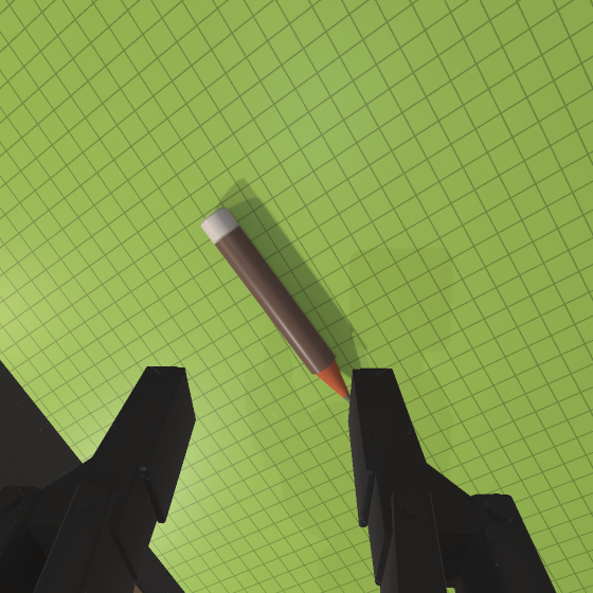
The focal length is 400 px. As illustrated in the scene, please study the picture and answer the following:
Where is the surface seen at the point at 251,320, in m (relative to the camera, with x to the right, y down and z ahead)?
(-0.027, 0.014, 0.240)

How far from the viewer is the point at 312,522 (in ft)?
0.90

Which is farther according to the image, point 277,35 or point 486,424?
point 486,424

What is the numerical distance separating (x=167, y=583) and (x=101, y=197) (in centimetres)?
148.4

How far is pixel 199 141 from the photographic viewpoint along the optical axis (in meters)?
0.22

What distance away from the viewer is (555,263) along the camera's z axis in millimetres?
212

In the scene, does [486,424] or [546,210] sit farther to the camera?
[486,424]

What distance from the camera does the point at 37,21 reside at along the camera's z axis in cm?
21.2

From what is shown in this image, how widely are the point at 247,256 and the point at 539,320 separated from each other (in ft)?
0.54

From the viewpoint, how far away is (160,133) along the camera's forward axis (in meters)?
0.22

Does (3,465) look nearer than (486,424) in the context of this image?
No

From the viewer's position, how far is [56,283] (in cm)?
25.0

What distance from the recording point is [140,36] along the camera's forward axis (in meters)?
0.21

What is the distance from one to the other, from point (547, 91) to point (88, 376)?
0.31 m

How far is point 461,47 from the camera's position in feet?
0.63

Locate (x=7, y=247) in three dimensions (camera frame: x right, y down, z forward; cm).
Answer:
(-17.8, -3.0, 24.7)

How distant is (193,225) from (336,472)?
0.18 meters
